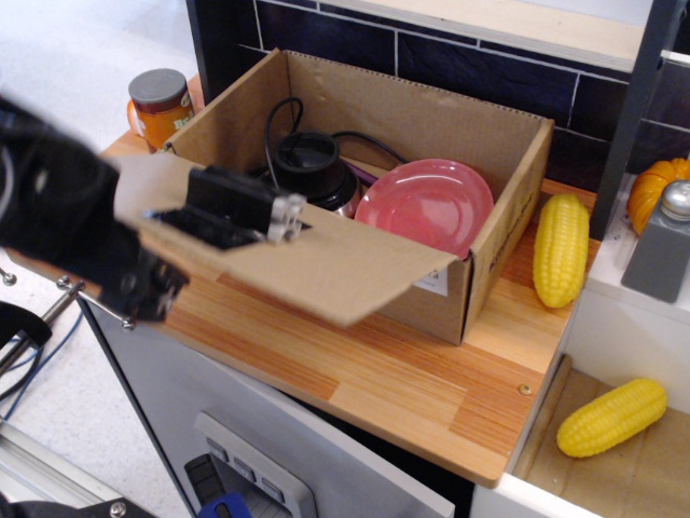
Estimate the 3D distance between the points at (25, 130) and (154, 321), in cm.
10.7
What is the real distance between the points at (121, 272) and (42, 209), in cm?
3.7
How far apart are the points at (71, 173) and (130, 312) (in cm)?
6.3
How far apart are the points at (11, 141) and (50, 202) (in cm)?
2.5
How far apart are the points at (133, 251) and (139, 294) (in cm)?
3.1
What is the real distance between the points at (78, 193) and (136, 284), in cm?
4.1
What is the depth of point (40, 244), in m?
0.249
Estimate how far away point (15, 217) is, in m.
0.224
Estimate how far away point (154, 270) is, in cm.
27.5
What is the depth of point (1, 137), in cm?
21.6
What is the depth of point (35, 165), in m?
0.228
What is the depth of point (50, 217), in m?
0.246
